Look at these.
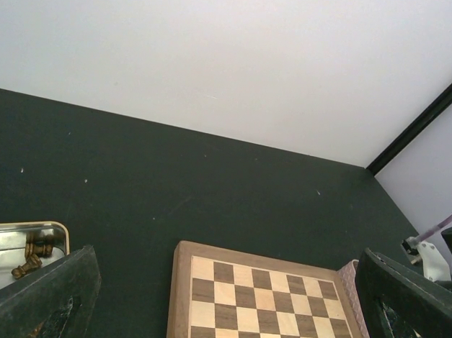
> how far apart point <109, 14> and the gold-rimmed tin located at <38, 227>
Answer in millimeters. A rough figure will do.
Estimated: 367 mm.
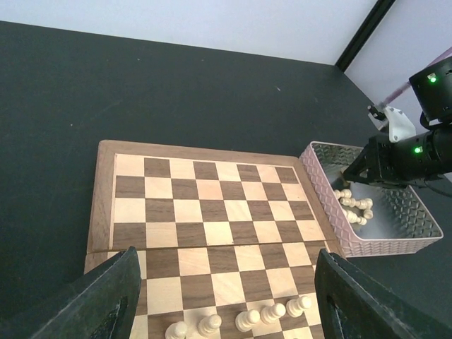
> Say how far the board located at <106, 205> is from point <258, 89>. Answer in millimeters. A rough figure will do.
My estimate is 407 mm.
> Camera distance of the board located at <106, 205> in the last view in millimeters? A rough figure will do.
About 279 mm.
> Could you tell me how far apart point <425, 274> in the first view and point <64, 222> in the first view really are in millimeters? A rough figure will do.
Just about 521 mm.
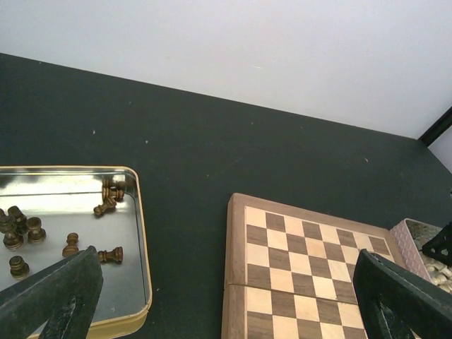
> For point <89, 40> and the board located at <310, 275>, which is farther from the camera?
Point <89, 40> lies farther out.
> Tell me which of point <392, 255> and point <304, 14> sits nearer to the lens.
It looks like point <392, 255> is nearer.
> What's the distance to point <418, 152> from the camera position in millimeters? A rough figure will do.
Roughly 798 mm from the viewpoint.
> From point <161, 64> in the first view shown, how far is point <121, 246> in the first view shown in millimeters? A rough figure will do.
My estimate is 358 mm.
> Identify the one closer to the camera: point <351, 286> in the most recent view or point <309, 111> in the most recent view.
Point <351, 286> in the most recent view is in front.
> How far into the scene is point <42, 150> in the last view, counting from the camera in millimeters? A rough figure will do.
About 399 mm.
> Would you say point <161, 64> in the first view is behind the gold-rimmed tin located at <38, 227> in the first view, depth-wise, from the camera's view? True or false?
true
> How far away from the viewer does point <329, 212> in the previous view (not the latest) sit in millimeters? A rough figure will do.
373 mm or so.
